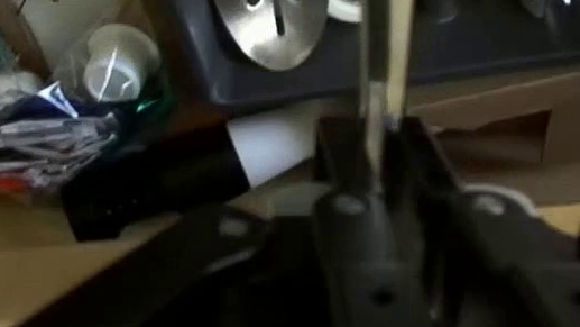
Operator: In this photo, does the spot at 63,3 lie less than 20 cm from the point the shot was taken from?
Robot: No
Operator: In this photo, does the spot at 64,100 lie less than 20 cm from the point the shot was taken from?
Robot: No
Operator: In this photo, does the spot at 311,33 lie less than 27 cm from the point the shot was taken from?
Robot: No
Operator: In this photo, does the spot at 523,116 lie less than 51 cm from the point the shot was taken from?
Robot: Yes
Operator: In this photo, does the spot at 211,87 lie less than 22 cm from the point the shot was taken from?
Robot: No
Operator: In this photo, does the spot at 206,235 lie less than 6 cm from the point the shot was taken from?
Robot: No
